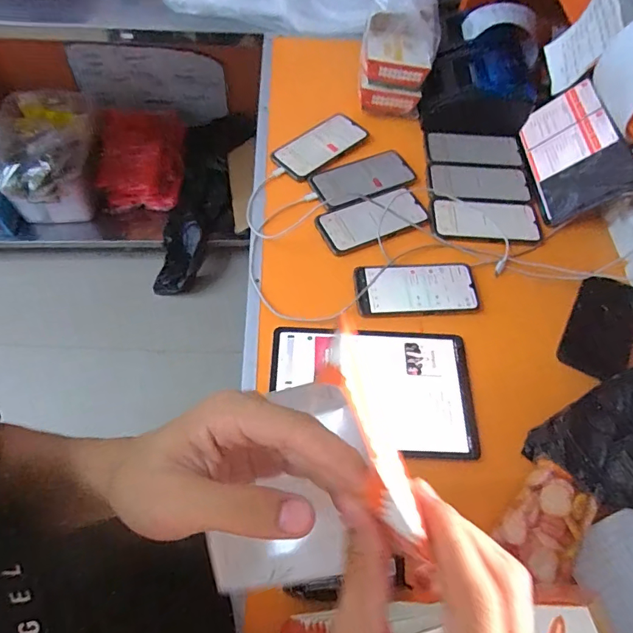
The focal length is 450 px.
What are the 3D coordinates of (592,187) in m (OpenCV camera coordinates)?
(0.411, -0.191, 0.674)

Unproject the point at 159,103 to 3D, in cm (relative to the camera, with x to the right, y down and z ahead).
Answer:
(-64.2, -87.0, 185.0)

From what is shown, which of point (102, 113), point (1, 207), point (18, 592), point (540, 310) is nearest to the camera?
point (18, 592)

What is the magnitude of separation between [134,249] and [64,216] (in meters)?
0.237

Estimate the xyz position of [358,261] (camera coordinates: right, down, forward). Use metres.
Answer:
(0.061, -0.080, 0.658)

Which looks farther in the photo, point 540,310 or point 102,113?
point 102,113

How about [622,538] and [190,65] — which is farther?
[190,65]

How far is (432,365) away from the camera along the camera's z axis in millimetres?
585

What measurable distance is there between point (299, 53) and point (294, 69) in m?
0.034

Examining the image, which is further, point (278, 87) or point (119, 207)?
point (119, 207)

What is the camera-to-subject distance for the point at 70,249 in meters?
1.617

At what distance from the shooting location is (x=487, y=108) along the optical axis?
0.800m

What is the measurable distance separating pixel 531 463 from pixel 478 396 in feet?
0.312

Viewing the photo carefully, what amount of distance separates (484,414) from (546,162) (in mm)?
461

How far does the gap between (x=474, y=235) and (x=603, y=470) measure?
0.360 meters

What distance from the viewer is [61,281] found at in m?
1.622

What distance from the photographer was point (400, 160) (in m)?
0.751

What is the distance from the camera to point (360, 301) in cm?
62.3

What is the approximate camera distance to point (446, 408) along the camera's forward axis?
55.6 centimetres

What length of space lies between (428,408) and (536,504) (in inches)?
5.89

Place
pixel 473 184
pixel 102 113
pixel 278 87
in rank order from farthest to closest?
1. pixel 102 113
2. pixel 278 87
3. pixel 473 184

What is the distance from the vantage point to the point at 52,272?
162.6 cm

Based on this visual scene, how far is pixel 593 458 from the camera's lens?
1.662 feet
